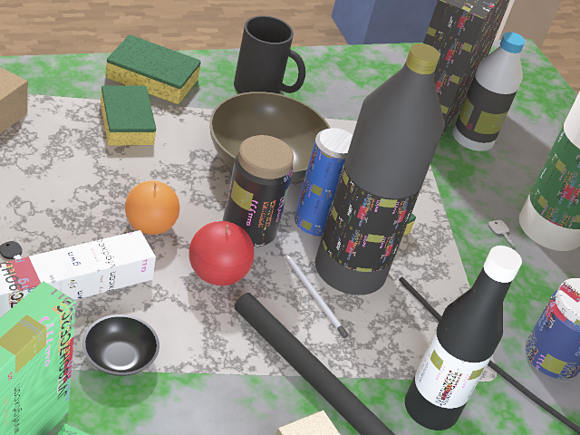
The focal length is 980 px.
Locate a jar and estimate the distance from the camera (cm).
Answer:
[570,328], 105.4 cm

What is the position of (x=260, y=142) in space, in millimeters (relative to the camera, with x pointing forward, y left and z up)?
(1115, 33, 85)

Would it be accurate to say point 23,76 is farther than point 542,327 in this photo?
Yes

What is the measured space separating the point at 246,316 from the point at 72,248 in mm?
202

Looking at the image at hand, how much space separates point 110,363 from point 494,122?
25.71 inches

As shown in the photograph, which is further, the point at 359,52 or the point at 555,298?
the point at 359,52

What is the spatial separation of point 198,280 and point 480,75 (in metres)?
0.496

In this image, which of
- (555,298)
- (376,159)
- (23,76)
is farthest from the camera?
(23,76)

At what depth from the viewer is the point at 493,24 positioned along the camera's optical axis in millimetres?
1353

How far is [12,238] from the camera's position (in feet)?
3.626

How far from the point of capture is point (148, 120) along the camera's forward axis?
125.9cm

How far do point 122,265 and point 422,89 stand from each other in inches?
14.54

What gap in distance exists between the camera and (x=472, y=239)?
1.257 m

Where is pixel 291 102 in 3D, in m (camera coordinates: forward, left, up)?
(1.312, -0.002, 0.153)

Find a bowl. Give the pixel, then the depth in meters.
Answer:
(267, 120), 1.321 meters

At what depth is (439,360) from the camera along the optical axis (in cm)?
96.8

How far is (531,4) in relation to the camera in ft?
7.182

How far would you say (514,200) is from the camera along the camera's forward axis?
1331mm

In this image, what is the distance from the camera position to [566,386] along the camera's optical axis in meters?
1.108
